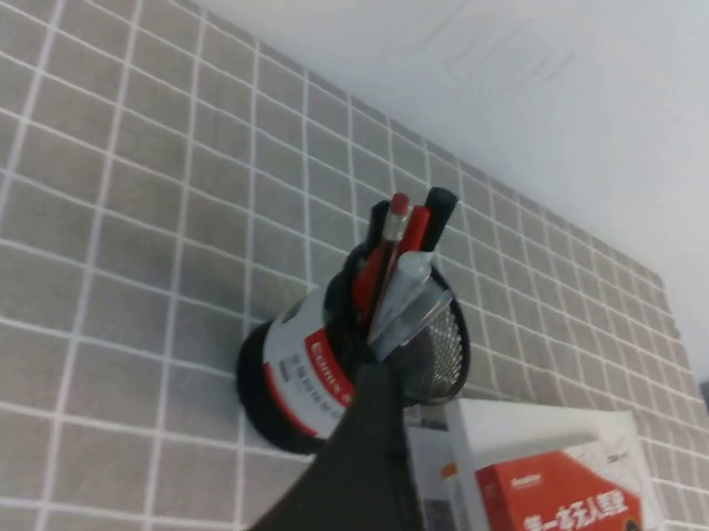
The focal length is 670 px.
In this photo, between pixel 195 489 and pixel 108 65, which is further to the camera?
pixel 108 65

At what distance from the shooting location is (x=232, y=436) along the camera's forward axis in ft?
1.179

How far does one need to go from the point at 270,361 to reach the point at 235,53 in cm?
28.3

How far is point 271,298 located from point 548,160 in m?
0.396

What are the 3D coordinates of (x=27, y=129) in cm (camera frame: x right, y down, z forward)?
(-17.5, -7.9, 37.0)

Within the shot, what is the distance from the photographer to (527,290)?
0.649 metres

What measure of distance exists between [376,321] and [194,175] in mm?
192

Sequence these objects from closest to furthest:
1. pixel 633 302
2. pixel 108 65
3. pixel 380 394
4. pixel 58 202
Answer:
pixel 380 394, pixel 58 202, pixel 108 65, pixel 633 302

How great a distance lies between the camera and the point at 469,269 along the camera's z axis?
0.597 meters

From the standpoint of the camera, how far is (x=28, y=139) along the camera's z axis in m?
0.368

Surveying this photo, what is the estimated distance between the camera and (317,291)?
34.6 cm

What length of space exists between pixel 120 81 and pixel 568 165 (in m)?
0.465

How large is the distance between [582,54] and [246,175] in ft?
1.069

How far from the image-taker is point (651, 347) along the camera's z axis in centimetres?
77.8

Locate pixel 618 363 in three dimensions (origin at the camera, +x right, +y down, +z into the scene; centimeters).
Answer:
(28.1, 9.3, 70.2)

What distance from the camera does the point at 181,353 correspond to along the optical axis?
1.191 feet

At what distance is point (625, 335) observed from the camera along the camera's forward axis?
0.745 m

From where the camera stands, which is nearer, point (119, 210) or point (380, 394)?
point (380, 394)

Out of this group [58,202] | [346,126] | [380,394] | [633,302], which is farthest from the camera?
[633,302]

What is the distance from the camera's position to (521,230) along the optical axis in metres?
0.698

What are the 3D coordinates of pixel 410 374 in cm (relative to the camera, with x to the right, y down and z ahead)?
(3.1, 5.0, 33.1)

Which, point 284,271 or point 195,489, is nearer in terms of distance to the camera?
point 195,489

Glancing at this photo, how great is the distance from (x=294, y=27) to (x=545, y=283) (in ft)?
1.139
